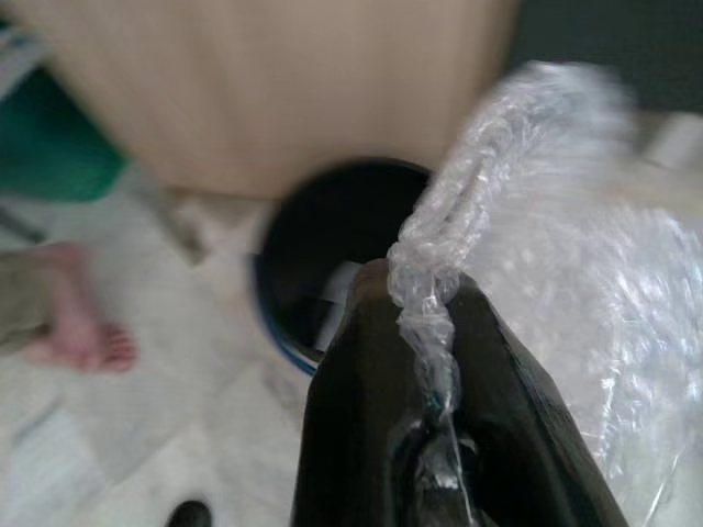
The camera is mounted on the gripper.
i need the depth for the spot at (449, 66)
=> 48.3 centimeters
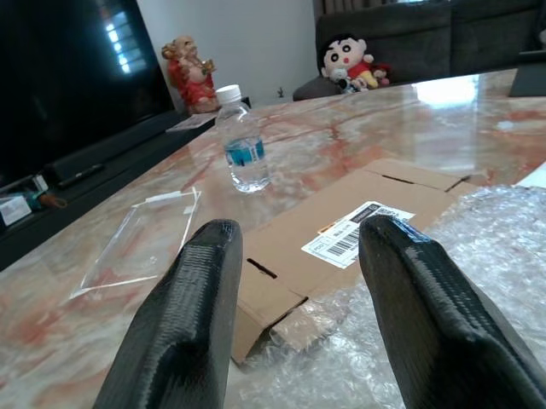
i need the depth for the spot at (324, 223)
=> 32.9 centimeters
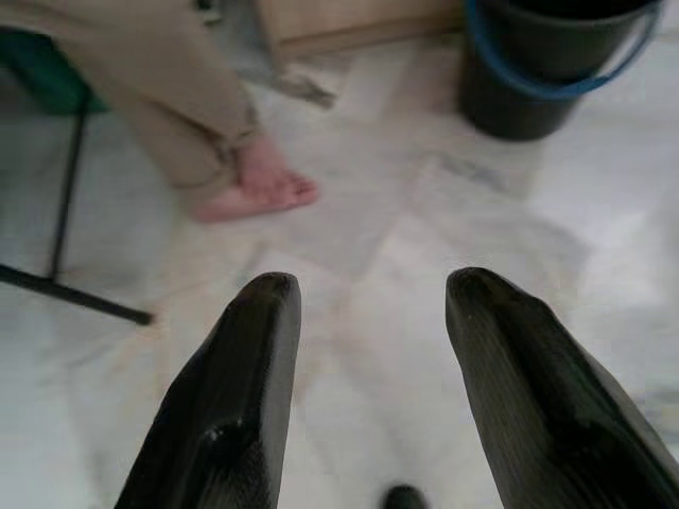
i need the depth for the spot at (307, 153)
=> 87.2 centimeters
